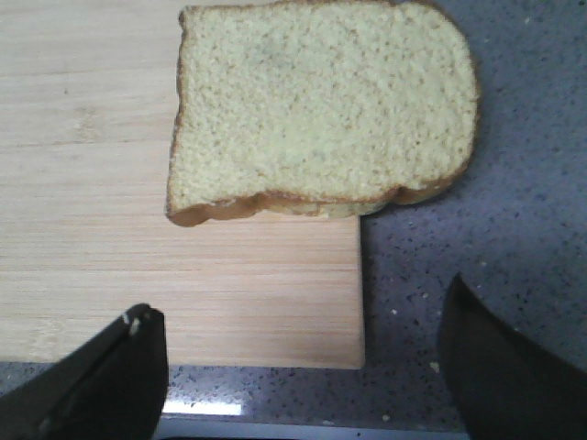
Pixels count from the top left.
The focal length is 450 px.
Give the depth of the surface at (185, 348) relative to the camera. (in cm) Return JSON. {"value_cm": 20}
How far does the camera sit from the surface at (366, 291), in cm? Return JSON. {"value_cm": 21}
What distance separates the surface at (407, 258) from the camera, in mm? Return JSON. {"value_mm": 214}
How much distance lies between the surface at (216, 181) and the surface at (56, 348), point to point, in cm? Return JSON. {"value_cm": 11}
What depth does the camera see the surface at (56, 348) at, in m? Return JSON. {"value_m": 0.21}
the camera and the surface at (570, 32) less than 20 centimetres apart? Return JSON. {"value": false}
